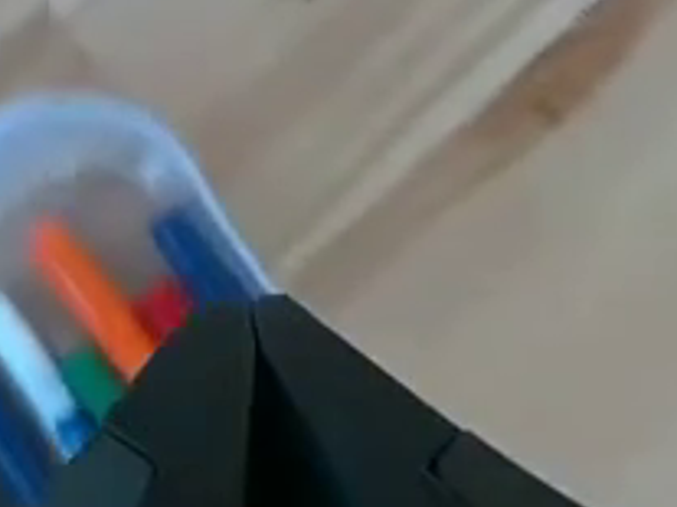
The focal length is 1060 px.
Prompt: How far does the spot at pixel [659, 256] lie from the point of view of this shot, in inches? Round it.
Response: 11 inches.

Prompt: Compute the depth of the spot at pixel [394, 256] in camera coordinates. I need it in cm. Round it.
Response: 26 centimetres.

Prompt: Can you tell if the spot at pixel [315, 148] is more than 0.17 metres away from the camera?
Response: Yes.

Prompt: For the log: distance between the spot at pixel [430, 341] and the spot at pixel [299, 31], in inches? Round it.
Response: 3 inches.

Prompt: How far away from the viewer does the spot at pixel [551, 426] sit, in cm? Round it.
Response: 27 centimetres.

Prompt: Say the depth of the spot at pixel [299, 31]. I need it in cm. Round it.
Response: 25 centimetres.

